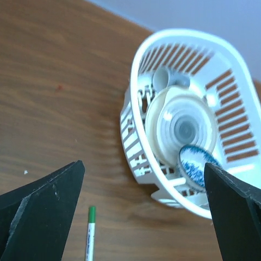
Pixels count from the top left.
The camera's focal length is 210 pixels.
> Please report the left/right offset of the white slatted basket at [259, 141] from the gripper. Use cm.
Right 26.0 centimetres.
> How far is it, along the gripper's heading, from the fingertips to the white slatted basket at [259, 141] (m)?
0.234 metres.
